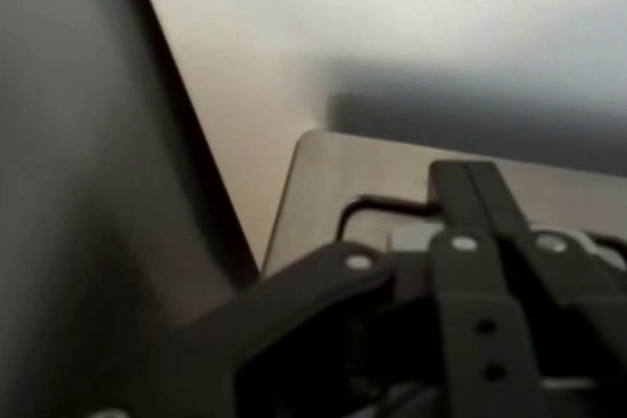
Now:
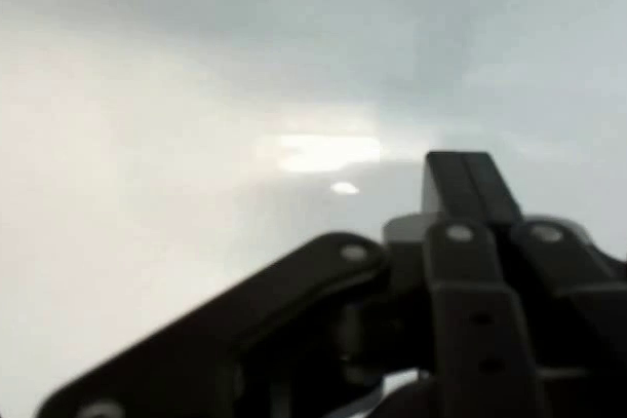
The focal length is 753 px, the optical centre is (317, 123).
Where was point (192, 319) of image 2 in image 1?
on the gripper
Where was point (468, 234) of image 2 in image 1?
on the gripper
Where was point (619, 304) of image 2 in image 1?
on the gripper
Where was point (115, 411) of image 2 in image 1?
on the gripper
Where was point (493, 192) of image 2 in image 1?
on the gripper
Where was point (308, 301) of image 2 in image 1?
on the gripper
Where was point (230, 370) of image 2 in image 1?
on the gripper
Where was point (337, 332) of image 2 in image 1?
on the gripper
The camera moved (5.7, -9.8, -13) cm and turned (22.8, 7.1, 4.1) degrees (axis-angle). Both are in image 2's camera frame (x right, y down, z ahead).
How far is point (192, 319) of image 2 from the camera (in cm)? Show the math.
In image 1: it moves with the camera, so can't triangulate
Depth by eye ≈ 10.3 cm
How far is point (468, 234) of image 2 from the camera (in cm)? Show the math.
In image 1: it moves with the camera, so can't triangulate
Depth by eye ≈ 12.7 cm
